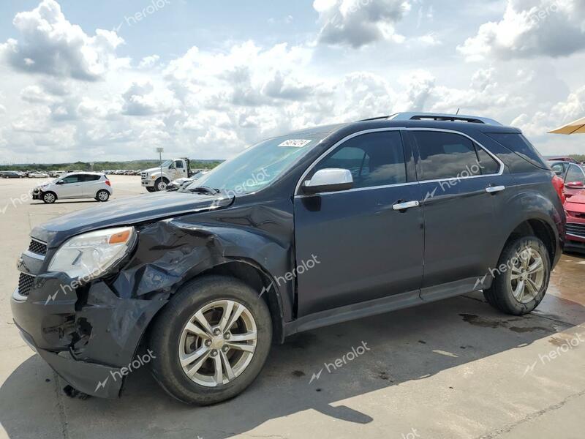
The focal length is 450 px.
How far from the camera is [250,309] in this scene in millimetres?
2900

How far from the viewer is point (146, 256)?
264cm

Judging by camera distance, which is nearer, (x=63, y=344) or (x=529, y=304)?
(x=63, y=344)

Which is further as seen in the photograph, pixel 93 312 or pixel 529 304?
pixel 529 304

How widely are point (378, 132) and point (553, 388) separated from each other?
220 cm

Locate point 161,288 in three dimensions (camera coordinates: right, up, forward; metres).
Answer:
(-0.76, -0.40, 2.61)

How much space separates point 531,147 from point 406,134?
5.63ft

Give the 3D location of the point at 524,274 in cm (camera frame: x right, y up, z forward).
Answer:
(225, -53, 437)

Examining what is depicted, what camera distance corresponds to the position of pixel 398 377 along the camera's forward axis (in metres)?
3.18

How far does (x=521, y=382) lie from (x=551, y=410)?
37cm

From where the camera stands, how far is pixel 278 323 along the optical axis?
3084 millimetres

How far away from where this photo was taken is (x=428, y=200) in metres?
3.67

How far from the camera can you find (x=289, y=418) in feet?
8.84

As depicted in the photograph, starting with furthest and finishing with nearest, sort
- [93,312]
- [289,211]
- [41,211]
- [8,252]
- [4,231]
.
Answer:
1. [41,211]
2. [4,231]
3. [8,252]
4. [289,211]
5. [93,312]

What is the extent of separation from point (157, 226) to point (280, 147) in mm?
1402

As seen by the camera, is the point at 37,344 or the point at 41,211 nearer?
the point at 37,344

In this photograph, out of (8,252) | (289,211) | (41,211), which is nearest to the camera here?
(289,211)

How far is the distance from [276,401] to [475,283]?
2.18m

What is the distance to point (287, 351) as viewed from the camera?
3.67 meters

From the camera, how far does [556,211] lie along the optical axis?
4539mm

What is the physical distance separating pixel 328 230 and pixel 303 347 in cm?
114

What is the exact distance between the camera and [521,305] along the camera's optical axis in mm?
4395

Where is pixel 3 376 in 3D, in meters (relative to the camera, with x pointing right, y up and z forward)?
(-2.08, -1.13, 3.24)
